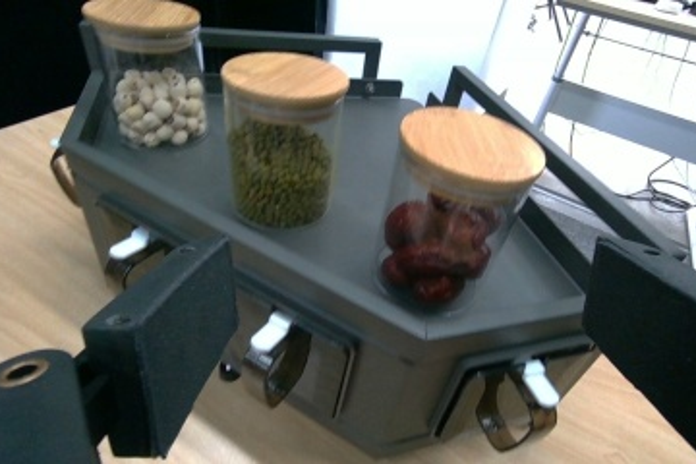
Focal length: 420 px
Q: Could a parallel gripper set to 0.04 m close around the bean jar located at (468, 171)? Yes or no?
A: No
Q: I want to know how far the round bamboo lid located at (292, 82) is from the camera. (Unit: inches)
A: 8.5
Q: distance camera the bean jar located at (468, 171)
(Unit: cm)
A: 16.7
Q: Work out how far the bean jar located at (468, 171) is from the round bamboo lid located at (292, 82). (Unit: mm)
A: 107
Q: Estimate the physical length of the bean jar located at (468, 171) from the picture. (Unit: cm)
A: 10.4
